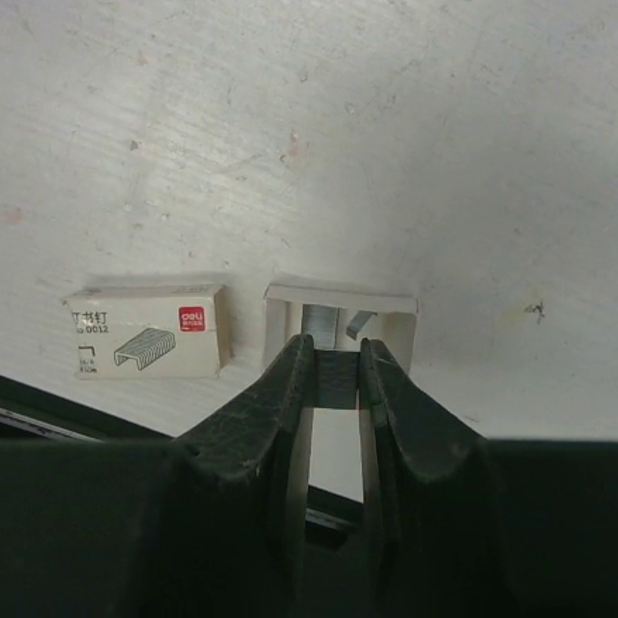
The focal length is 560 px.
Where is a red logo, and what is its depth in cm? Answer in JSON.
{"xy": [192, 321], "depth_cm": 18.4}
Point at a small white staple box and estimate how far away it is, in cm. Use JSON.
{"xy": [140, 332], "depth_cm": 18.6}
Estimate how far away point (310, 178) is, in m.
0.18
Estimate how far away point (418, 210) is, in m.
0.18
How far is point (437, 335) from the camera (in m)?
0.20
